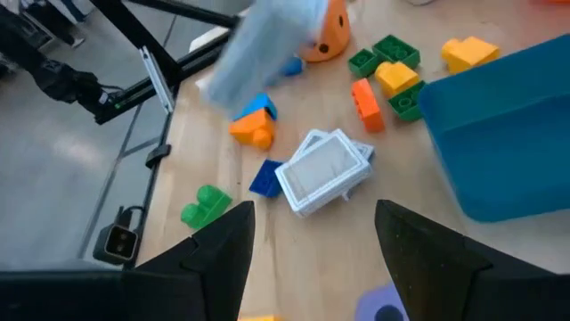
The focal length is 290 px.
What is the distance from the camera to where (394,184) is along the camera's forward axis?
301mm

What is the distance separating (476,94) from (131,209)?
49.7 cm

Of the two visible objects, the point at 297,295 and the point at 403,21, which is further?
the point at 403,21

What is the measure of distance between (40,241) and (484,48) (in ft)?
9.94

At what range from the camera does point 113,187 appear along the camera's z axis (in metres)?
2.21

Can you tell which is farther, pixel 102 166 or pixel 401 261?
pixel 102 166

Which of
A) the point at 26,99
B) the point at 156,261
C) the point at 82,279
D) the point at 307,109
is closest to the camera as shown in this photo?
the point at 82,279

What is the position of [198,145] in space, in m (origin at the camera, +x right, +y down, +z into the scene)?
(-0.156, -0.030, 0.510)

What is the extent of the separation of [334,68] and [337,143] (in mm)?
188

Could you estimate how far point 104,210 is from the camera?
6.856 feet

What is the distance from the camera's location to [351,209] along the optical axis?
12.12 inches

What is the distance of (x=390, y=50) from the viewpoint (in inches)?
15.16

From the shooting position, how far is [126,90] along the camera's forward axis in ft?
2.51

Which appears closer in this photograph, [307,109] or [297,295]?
[297,295]

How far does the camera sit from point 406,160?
310mm

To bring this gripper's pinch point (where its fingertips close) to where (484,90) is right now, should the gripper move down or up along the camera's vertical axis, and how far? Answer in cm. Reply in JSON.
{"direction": "up", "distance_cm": 8.7}

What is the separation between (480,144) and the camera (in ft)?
0.92

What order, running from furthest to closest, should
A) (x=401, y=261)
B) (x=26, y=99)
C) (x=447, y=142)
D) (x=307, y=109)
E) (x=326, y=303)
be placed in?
1. (x=26, y=99)
2. (x=307, y=109)
3. (x=447, y=142)
4. (x=326, y=303)
5. (x=401, y=261)

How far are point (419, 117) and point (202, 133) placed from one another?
0.36 m

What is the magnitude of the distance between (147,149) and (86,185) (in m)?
0.67

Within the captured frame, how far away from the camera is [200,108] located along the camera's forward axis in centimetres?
58.1

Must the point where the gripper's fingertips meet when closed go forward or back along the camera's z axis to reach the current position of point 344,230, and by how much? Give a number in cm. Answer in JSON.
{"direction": "forward", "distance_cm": 19.0}

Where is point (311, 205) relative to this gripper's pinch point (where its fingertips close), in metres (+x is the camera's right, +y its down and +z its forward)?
(0.015, 0.026, 0.186)

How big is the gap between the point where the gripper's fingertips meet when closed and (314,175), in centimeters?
20.1

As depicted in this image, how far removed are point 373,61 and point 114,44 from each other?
4914 millimetres

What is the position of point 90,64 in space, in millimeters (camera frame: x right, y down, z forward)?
(-2867, -1434, 4169)

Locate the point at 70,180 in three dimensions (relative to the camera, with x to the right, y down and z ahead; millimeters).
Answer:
(-1985, 166, 2624)
